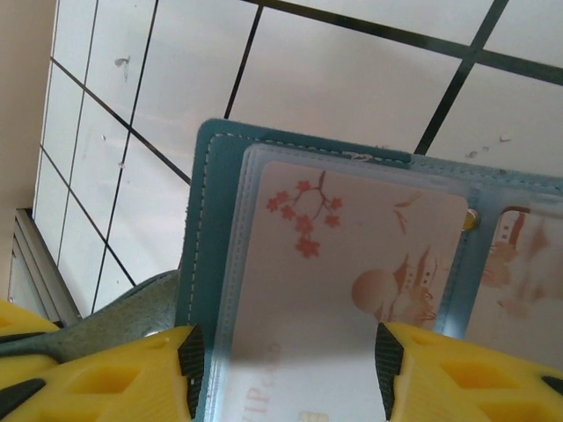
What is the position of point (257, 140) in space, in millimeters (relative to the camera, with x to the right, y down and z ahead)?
(-6, -19, 87)

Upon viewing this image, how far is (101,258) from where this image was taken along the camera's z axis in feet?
0.97

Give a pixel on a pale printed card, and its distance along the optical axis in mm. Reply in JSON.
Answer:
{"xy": [352, 264], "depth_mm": 90}

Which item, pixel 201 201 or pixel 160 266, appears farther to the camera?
pixel 160 266

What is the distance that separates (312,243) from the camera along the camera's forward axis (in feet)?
0.29

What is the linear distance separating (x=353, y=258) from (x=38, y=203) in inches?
18.07

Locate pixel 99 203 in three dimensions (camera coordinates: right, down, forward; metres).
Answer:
(-0.154, -0.010, 0.293)

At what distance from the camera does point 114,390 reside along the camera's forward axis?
0.237ft

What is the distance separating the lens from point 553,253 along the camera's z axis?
0.285 ft

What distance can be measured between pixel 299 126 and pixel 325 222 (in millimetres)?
71

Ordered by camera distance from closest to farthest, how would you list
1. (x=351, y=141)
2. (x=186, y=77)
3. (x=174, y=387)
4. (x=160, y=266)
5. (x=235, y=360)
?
1. (x=174, y=387)
2. (x=235, y=360)
3. (x=351, y=141)
4. (x=186, y=77)
5. (x=160, y=266)

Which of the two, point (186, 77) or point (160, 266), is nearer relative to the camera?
point (186, 77)

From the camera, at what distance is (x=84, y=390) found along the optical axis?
6.6 centimetres

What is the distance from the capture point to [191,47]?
197 millimetres

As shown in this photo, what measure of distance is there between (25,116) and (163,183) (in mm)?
341

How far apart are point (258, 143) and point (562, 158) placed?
0.261ft

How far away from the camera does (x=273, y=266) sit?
90mm

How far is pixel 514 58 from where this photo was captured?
0.10m
